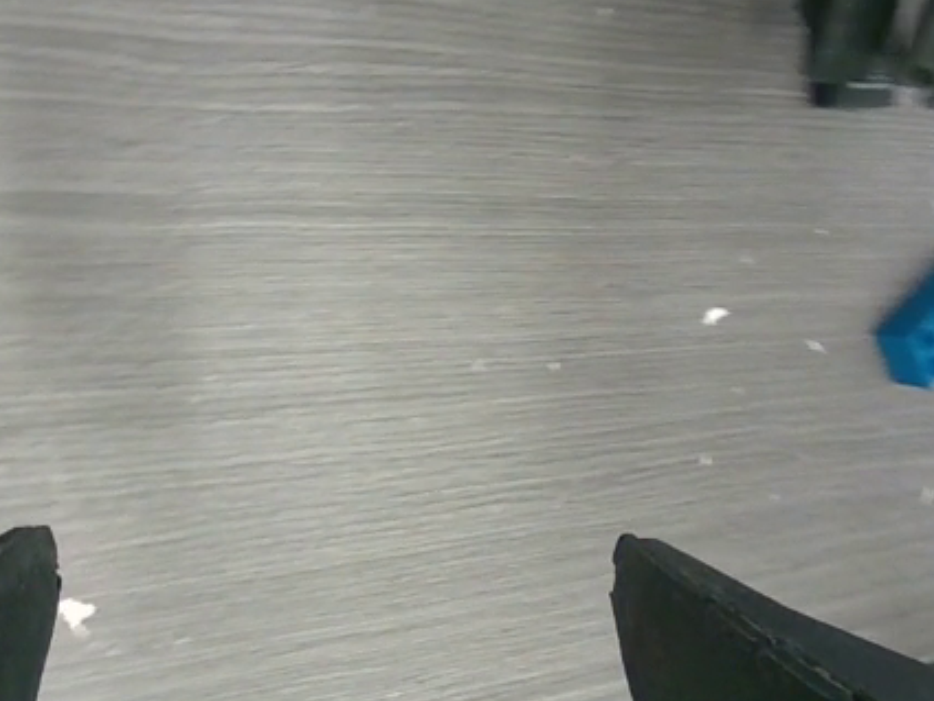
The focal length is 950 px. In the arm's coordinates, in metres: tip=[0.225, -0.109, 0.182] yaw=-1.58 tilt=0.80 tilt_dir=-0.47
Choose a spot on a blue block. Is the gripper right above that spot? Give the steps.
Blue block: at (928, 332)
Where the gripper would land: (108, 407)
Offset right in the picture ≈ 0.366 m
Offset up in the picture ≈ 0.015 m
Picture right, in the arm's axes = (cos(yaw), sin(yaw)) = (cos(-1.58), sin(-1.58)) = (-0.009, -1.000)
Picture up, in the arm's axes = (-sin(yaw), cos(yaw)) = (1.000, -0.009)
Move = offset right × picture right + offset up × picture up = 0.366 × (-0.009, -1.000) + 0.015 × (1.000, -0.009) = (0.012, -0.366) m
Target = tip + move = (0.225, -0.109) + (0.012, -0.366) = (0.237, -0.475) m
Length of the move = √(0.012² + (-0.366)²) = 0.366 m
Lined up (within 0.02 m)? 0.366 ≥ 0.02, so no
